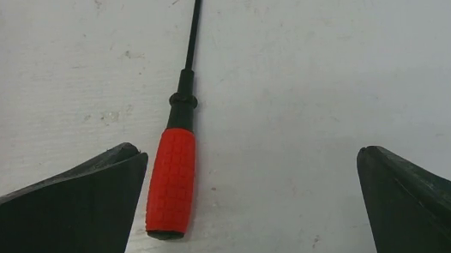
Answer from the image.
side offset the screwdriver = Left: 40mm.
